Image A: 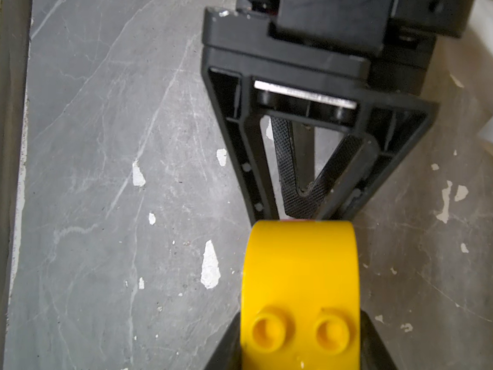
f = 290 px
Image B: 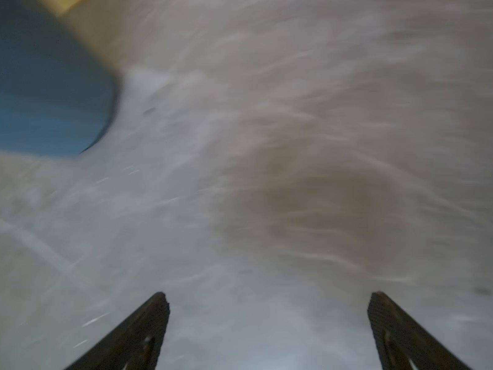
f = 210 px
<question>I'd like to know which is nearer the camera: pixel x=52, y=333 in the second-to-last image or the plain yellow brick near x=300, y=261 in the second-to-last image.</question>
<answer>plain yellow brick near x=300, y=261 in the second-to-last image</answer>
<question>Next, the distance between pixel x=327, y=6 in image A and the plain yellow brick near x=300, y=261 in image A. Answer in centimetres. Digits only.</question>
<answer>5.9</answer>
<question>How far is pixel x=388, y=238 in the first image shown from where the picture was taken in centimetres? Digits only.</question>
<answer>15.8</answer>
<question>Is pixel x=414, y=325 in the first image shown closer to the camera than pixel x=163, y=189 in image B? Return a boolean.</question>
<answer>True</answer>
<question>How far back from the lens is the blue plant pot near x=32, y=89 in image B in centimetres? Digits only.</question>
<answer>14.8</answer>
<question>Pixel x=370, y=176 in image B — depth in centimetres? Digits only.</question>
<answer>13.5</answer>
